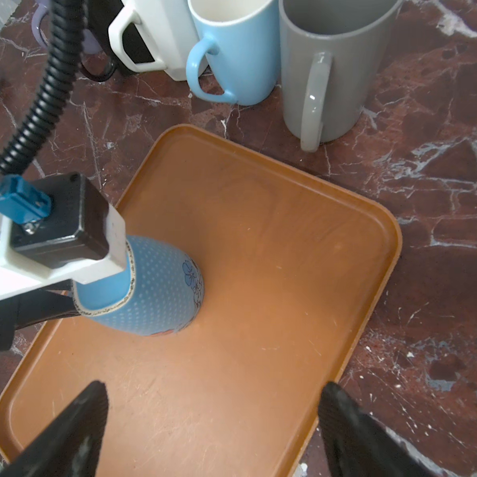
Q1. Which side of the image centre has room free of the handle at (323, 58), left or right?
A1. Left.

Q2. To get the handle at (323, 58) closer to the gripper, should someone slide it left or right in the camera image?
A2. Left.

